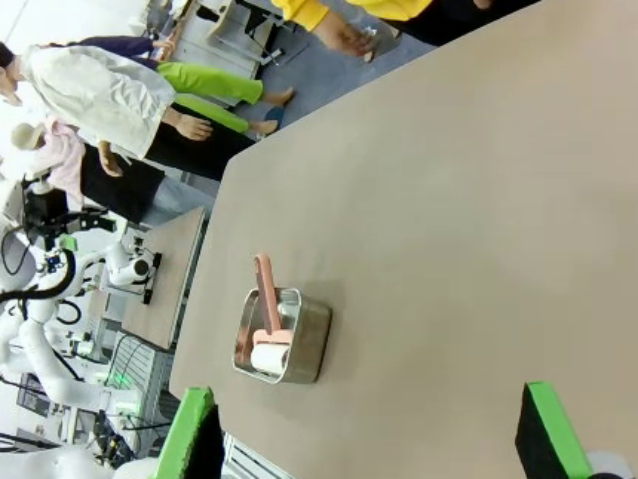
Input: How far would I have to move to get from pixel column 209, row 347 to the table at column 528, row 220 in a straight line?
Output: Around 76.2 cm
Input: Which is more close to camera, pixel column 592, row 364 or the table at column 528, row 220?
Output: Pixel column 592, row 364
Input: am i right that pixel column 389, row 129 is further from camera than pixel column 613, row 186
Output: Yes
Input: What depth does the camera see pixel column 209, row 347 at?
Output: Around 106.1 cm
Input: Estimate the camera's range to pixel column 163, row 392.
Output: Around 211.5 cm
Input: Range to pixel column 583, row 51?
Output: Around 46.5 cm
